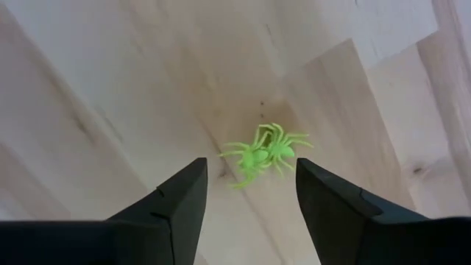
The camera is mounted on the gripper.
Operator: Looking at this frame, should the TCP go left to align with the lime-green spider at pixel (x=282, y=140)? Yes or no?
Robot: no
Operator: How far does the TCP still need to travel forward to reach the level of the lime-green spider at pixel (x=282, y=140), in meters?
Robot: 0.026
